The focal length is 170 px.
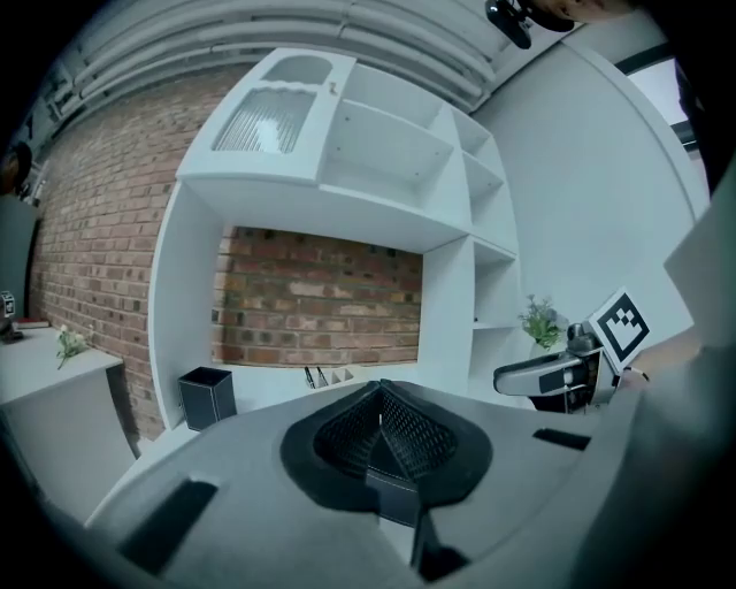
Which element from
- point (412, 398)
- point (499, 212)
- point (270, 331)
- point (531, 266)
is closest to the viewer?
point (412, 398)

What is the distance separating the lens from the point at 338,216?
397 mm

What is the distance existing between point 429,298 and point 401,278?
149 mm

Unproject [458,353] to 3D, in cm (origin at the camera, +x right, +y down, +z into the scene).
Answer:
(23.7, 16.2, 43.6)

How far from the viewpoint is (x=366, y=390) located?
0.310 feet

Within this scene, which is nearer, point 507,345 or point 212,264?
point 212,264

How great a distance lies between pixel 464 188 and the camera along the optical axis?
433mm

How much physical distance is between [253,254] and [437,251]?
611 millimetres

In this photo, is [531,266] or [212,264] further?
[531,266]

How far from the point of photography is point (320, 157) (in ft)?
0.889

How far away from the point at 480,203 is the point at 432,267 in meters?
0.423

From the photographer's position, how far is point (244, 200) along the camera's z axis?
0.308m

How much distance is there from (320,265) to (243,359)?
41.3cm

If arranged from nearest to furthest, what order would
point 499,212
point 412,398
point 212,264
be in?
point 412,398, point 212,264, point 499,212

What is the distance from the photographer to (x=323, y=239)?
0.580 metres

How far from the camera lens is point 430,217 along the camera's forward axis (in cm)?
37.4

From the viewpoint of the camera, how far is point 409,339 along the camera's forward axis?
0.681m

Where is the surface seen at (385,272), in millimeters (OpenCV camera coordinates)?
(53, -87, 654)

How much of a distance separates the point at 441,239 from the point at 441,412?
1.657 feet

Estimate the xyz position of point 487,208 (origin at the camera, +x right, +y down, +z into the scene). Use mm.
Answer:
(489, -367, 617)

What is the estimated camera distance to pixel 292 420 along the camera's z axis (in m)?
0.061

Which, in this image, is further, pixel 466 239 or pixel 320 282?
pixel 320 282

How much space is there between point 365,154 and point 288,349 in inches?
28.24
